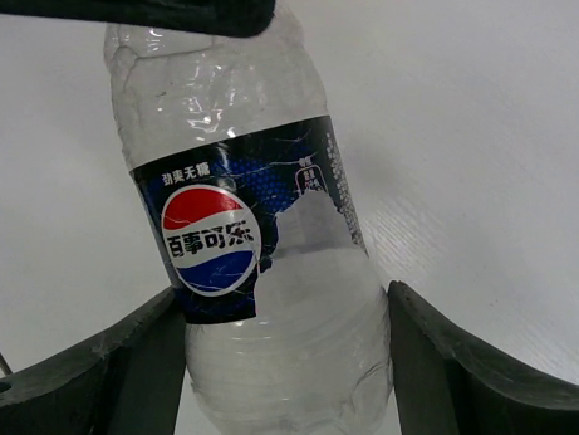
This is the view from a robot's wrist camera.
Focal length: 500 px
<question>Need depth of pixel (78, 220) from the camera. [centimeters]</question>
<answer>around 33 cm</answer>
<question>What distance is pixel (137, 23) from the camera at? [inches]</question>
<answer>around 4 in</answer>
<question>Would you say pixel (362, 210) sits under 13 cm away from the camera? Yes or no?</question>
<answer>no</answer>
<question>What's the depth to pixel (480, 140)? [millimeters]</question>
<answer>around 278 mm</answer>
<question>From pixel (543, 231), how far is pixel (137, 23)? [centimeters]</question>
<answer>around 24 cm</answer>
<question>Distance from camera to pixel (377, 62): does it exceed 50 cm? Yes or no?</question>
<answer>no</answer>
